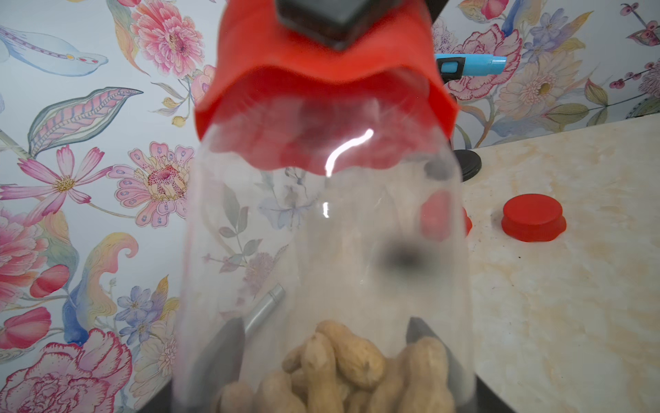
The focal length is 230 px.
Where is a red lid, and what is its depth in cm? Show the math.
Location: (532, 221)
Endpoints: (534, 193), (534, 241)
Apparent span = 241 - 193 = 48 px
Physical span ≈ 7.0 cm
Distance = focal length · physical span / apparent span = 230 · 7.0 / 48 = 33.5 cm
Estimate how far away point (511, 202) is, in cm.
36.2
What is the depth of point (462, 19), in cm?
49.6
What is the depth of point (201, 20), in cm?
48.9
